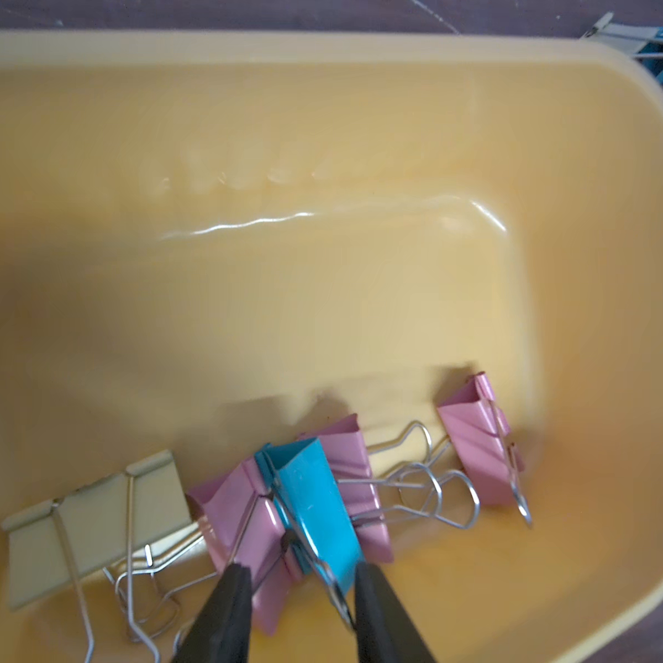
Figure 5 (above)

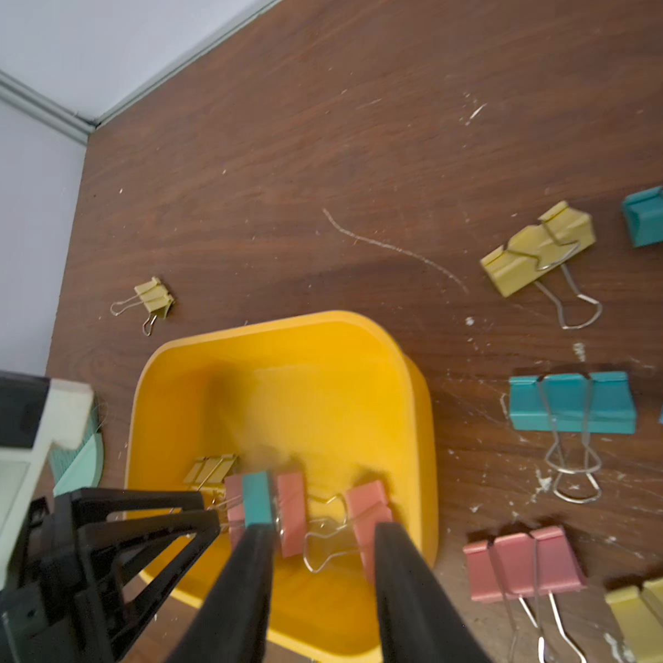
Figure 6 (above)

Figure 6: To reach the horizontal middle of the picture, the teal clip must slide left.
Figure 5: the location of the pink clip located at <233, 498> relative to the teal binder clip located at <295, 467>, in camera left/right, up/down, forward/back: 2.1 centimeters left, 1.0 centimeters down and 0.0 centimeters forward
